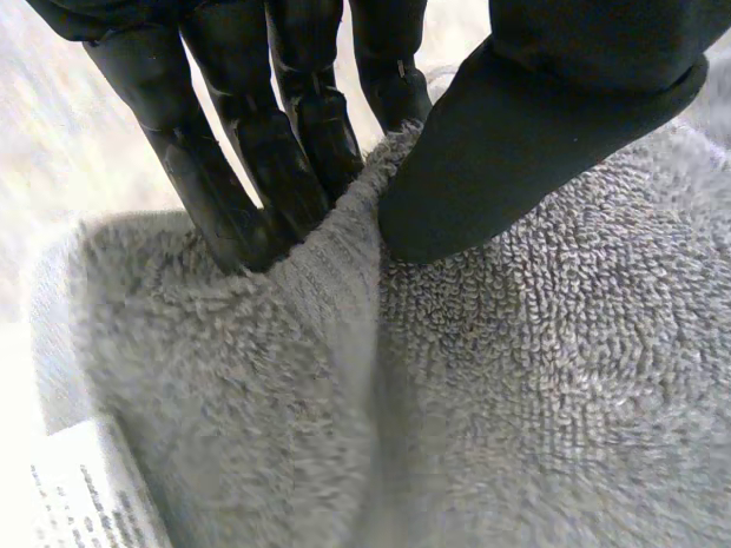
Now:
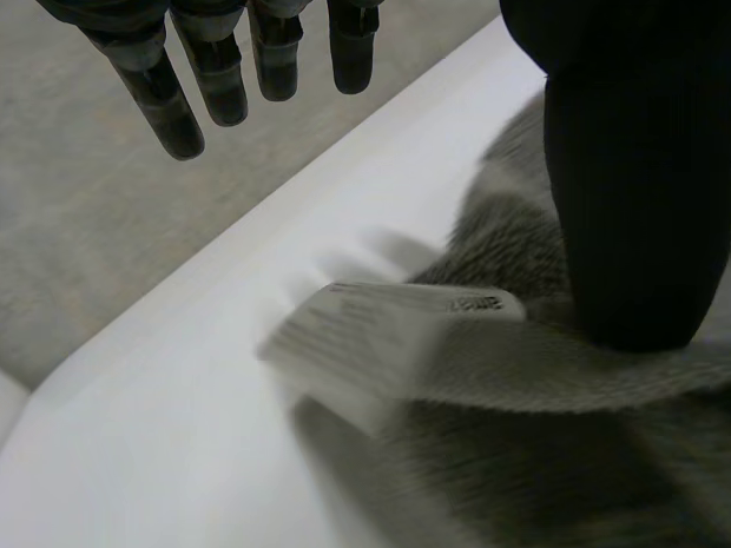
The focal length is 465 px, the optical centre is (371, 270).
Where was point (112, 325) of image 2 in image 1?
out of view
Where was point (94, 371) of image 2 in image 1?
out of view
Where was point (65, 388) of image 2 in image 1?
out of view
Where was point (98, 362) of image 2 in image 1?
out of view
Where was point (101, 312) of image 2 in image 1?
out of view
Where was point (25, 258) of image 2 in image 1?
out of view
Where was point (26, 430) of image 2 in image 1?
out of view
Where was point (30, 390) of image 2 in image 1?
out of view
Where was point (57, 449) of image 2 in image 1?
out of view
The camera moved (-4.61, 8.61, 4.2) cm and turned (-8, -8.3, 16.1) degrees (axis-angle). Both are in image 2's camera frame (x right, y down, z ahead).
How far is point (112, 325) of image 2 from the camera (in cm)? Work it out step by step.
Match in image 1: out of view, so can't triangulate
Depth by eye ≈ 50.1 cm
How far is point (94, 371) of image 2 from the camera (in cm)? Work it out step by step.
Match in image 1: out of view, so can't triangulate
Depth by eye ≈ 43.0 cm
